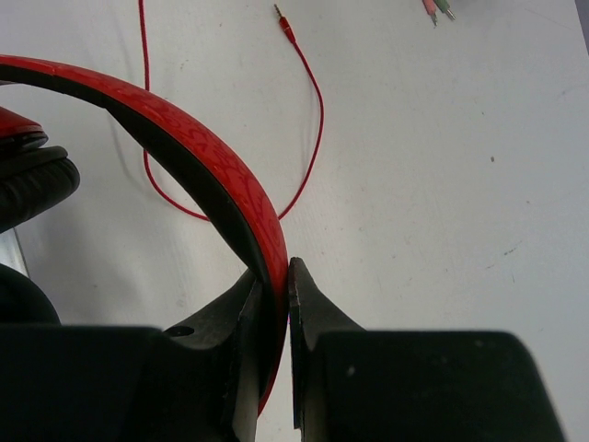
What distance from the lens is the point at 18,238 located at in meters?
0.272

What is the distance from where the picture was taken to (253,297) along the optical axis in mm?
106

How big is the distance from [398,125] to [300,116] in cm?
11.3

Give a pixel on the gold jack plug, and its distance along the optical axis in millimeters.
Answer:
(283, 23), 351 millimeters

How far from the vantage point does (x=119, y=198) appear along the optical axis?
0.297 m

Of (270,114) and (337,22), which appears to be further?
(337,22)

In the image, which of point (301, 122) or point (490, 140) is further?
point (490, 140)

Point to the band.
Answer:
[194, 139]

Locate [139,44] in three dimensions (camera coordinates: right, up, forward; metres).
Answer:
(-0.135, 0.158, 0.309)

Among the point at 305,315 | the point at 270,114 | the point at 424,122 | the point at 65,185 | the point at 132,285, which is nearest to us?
the point at 305,315

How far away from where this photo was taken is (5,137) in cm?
12.4

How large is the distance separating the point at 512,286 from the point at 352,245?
21.7 centimetres

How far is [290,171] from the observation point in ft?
1.134

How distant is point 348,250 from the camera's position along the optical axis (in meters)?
0.360

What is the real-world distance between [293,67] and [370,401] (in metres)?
0.364

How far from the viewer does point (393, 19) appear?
39.5cm

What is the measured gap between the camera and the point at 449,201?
1.323 ft

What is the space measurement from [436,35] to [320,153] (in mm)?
211

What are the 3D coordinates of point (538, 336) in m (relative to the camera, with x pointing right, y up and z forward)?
(0.296, -0.134, 0.432)
